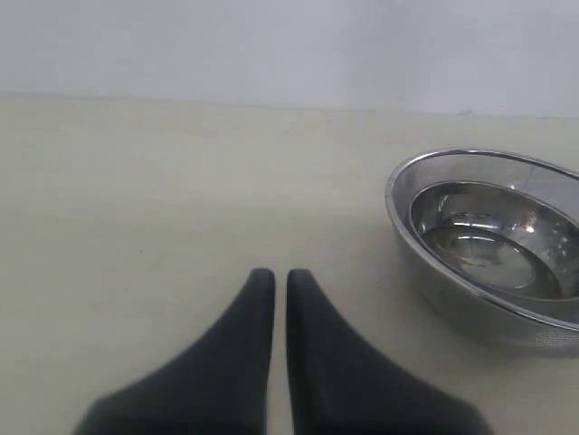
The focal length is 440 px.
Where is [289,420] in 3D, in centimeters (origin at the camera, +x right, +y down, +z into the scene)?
(0.1, 13.2, 26.6)

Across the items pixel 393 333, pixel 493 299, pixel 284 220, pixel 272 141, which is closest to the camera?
pixel 493 299

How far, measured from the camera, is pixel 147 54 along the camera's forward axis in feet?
2.051

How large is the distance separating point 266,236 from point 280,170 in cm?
12.4

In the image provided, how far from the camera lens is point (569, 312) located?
255 mm

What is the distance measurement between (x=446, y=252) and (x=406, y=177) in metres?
0.074

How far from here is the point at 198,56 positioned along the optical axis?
2.065ft

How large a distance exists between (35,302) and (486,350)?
0.328 metres

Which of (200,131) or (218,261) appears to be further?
(200,131)

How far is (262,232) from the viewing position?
417 mm

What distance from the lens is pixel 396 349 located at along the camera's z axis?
317 millimetres

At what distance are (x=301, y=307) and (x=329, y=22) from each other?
57.6cm

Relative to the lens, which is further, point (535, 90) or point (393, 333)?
point (535, 90)

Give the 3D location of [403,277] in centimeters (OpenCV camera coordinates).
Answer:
(9.8, 6.8, 37.8)

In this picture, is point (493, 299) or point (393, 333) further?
point (393, 333)

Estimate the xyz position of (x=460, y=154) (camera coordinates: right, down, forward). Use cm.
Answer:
(16.2, -4.0, 41.9)

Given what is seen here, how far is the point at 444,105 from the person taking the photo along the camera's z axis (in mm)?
688

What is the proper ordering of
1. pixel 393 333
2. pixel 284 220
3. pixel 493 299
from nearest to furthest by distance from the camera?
pixel 493 299 < pixel 393 333 < pixel 284 220

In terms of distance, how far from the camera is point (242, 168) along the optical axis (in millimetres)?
515

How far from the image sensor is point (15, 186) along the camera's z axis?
0.450 meters

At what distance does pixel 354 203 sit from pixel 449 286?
0.210 m

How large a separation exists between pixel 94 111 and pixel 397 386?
2.071 feet

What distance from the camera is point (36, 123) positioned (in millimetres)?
568
